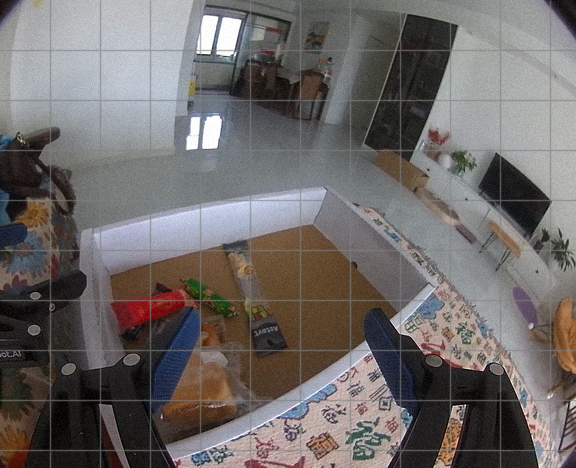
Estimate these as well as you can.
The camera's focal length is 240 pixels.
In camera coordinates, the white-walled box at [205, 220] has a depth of 0.4m.
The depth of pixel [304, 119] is 3.8m.
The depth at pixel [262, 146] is 2.3m.
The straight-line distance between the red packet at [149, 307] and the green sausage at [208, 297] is 0.1m.
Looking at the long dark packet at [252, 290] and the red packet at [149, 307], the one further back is the long dark packet.
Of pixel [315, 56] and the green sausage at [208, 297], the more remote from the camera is pixel [315, 56].
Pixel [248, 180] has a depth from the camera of 1.7m.
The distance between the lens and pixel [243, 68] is 4.2m.
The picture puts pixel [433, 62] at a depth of 2.0m.
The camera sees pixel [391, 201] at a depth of 2.1m.
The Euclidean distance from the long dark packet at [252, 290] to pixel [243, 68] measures 5.3m.
